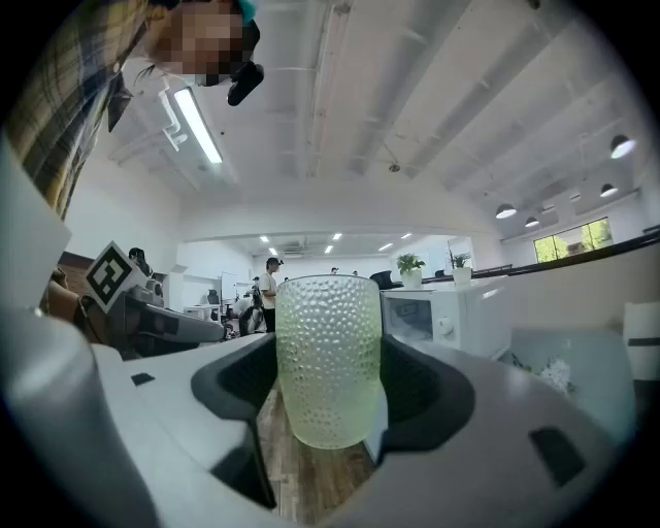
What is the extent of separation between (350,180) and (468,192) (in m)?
3.795

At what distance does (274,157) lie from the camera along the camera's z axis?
99.78 inches

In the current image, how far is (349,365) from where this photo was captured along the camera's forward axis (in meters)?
0.076

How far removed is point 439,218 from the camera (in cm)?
380.5

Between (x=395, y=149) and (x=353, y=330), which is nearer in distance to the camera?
(x=353, y=330)

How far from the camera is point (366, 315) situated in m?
0.085

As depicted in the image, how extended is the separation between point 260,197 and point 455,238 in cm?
584.5

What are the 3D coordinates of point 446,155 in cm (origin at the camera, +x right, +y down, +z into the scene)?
(262.1, -241.0, 266.2)

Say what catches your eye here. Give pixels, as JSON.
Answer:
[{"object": "pale green dimpled glass cup", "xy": [328, 355]}]

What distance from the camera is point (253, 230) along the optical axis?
2835mm

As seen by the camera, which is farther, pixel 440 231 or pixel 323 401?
pixel 440 231

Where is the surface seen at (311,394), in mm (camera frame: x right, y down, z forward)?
(-11, 77, 73)

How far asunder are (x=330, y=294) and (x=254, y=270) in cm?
685.8

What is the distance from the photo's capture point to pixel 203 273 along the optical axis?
11.127 ft

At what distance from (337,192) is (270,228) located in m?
1.665

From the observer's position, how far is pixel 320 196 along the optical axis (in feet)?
10.588

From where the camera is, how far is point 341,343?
76mm

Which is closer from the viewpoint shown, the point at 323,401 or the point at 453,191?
the point at 323,401
